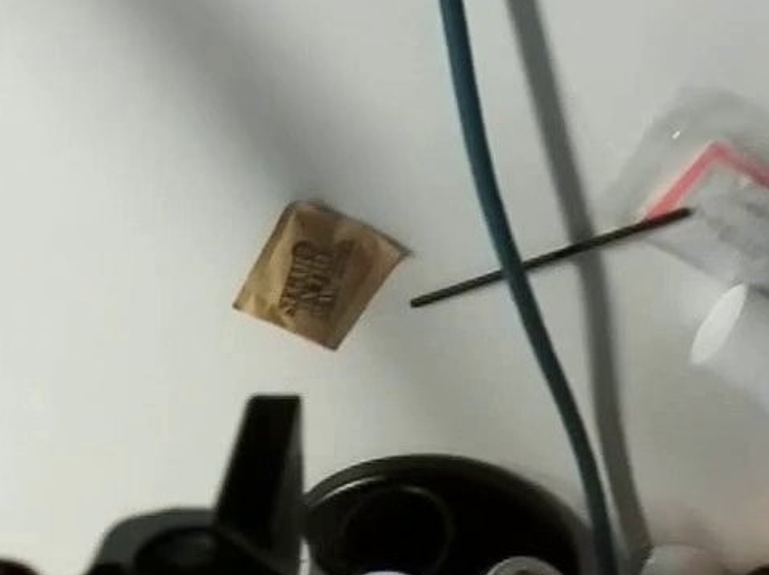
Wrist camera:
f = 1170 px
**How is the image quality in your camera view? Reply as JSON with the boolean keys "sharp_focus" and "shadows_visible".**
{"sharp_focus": false, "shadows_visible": true}

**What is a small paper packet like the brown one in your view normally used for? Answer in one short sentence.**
It is normally used to hold a single serving of something, such as sugar.

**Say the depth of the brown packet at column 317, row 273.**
482 mm

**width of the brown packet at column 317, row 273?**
49 mm

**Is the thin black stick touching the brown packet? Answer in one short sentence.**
No, there is a gap between the stick and the packet.

